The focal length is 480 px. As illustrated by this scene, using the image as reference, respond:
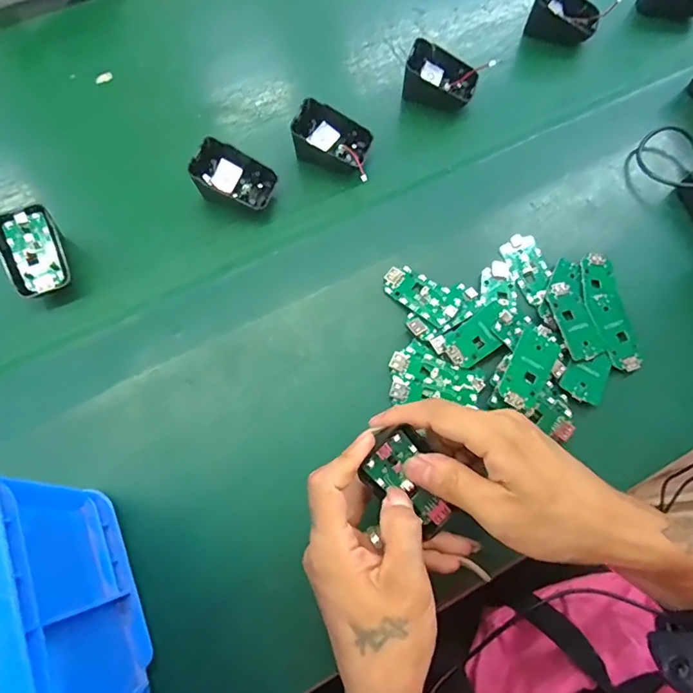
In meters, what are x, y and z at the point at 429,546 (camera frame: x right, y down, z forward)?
(0.051, 0.123, 0.295)

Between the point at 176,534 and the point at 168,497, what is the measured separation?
0.026 metres

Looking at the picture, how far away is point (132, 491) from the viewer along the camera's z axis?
1.112 feet

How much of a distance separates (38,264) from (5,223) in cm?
4.1

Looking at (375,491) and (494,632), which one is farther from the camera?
(494,632)

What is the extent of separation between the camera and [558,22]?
485 millimetres

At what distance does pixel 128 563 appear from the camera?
0.322m

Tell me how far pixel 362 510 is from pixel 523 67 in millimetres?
479

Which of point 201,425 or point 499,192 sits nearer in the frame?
point 201,425

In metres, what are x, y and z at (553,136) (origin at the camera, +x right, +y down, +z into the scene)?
(0.191, -0.194, 0.443)

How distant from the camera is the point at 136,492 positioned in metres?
0.340

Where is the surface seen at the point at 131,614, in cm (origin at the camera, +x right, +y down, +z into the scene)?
(-13.8, 17.2, 30.8)

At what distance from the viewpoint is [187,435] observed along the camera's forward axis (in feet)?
1.181

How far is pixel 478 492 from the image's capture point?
0.267 m

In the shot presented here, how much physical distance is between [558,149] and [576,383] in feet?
0.718

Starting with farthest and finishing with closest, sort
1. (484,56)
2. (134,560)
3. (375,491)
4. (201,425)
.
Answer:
(484,56), (201,425), (134,560), (375,491)

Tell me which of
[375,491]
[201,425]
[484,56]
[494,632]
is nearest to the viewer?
[375,491]

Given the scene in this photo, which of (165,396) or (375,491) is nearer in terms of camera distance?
(375,491)

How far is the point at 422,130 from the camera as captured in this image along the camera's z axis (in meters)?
0.468

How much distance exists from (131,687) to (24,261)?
0.312 metres

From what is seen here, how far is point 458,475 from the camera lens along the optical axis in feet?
0.903

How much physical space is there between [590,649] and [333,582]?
10.38 inches

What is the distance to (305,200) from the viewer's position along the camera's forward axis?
437mm
